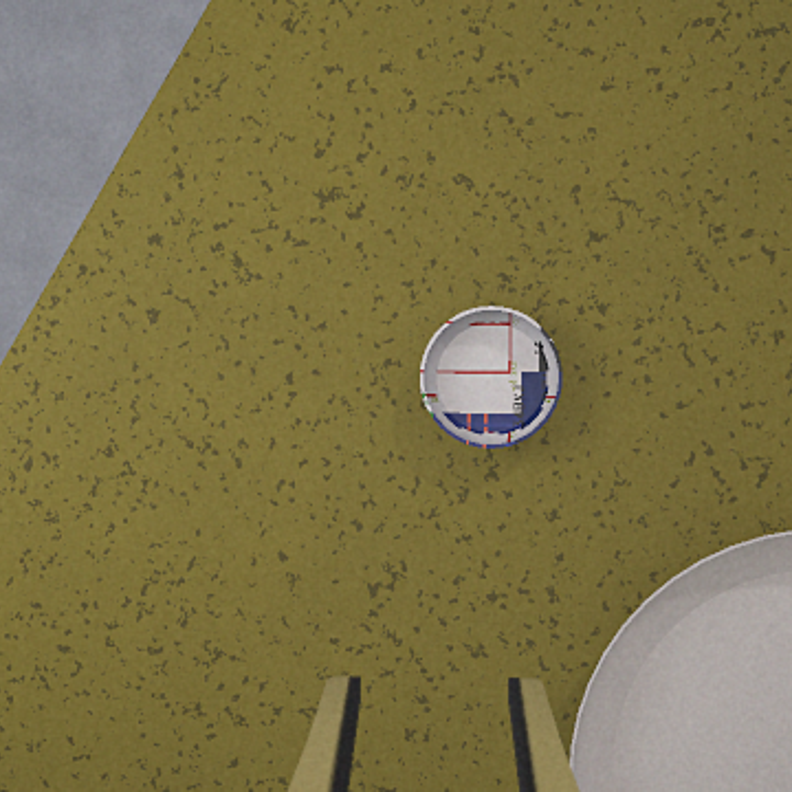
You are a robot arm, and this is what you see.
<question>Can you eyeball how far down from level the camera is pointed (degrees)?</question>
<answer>82</answer>
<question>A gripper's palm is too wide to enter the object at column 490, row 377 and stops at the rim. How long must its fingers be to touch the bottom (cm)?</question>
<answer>0.9</answer>
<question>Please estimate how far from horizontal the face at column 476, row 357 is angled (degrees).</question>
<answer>0</answer>
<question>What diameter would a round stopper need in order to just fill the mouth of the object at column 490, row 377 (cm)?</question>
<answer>6.0</answer>
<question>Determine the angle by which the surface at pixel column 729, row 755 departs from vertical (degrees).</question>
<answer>90</answer>
